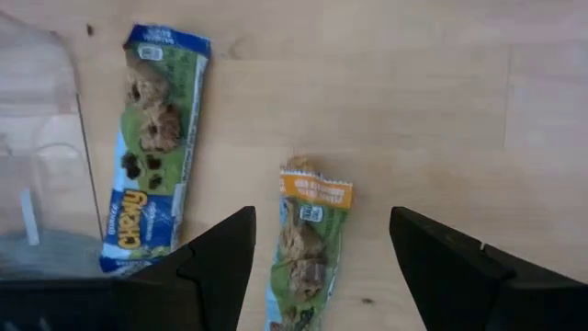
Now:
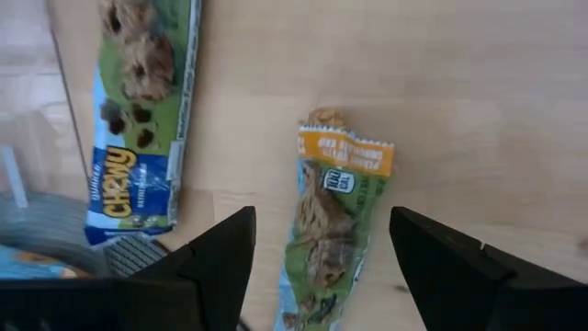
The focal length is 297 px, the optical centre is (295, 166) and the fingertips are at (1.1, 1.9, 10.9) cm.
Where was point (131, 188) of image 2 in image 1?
[142, 224]
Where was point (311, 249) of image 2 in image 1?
[292, 269]
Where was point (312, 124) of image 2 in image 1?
[290, 169]
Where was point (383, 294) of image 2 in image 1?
[353, 307]
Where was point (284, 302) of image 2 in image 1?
[270, 314]
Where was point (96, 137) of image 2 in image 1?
[116, 182]
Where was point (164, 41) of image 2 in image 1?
[174, 106]
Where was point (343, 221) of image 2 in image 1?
[316, 245]
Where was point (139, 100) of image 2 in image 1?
[152, 152]
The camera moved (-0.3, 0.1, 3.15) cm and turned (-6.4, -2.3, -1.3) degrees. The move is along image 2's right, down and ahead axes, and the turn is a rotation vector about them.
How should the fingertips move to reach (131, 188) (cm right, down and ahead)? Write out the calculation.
Same point in image 1: (142, 224)
Lens distortion: small
With the camera's turn undone = (142, 224) rotated by (6.4, 2.3, 1.3) degrees = (158, 186)
Shift in x = 158 - 131 = 27 px
Pixels from centre = 158 - 295 = -137 px
Depth = (focal length * move right - pixels from centre * move ahead) / shift = (297 * (-0.3) - (-137) * 3.15) / 27 = (-89.1 - (-431.55)) / 27 = 342.45 / 27 = 12.7 cm
Right of the camera = (x - centre x) * depth / focal length = (131 - 295) * 12.7 / 297 = -7.0 cm
Down from the camera = (y - centre y) * depth / focal length = (188 - 166) * 12.7 / 297 = 0.9 cm
Offset = (right, down, depth) - fingertips = (-7.0, 0.9, 12.7) - (1.1, 1.9, 10.9) = (-8.1, -1.0, 1.8) cm
Is that point where the fingertips would close? no
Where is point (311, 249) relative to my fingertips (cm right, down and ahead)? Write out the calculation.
Same point in image 1: (292, 269)
Lens distortion: small
With the camera's turn undone = (292, 269) rotated by (6.4, 2.3, 1.3) degrees = (302, 233)
Shift in y = 233 - 249 = -16 px
Pixels from centre = 233 - 166 = 67 px
Depth = (focal length * move down - pixels from centre * move ahead) / shift = (297 * 0.1 - 67 * 3.15) / (-16) = (29.7 - 211.05) / (-16) = -181.35 / (-16) = 11.3 cm
Right of the camera = (x - centre x) * depth / focal length = (311 - 295) * 11.3 / 297 = 0.6 cm
Down from the camera = (y - centre y) * depth / focal length = (249 - 166) * 11.3 / 297 = 3.2 cm
Offset = (right, down, depth) - fingertips = (0.6, 3.2, 11.3) - (1.1, 1.9, 10.9) = (-0.5, 1.3, 0.4) cm
Is that point where the fingertips would close? maybe
